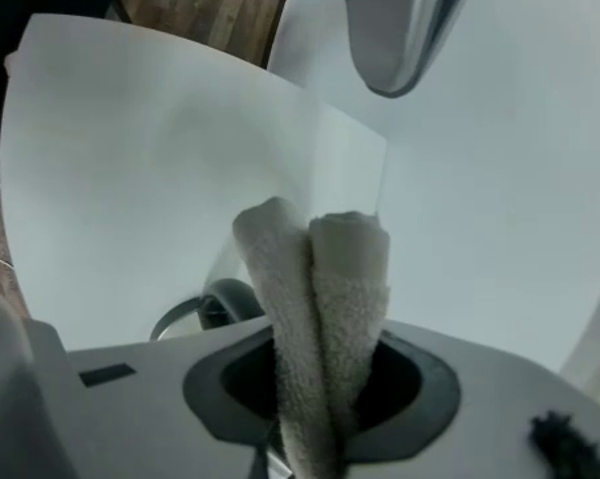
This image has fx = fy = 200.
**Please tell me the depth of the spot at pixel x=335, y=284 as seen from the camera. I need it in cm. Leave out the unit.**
7.3

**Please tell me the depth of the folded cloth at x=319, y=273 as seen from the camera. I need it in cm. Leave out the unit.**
7.5

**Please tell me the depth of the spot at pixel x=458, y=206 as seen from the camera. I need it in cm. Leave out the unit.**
33.0

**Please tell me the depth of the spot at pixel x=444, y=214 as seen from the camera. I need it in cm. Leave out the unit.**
35.6

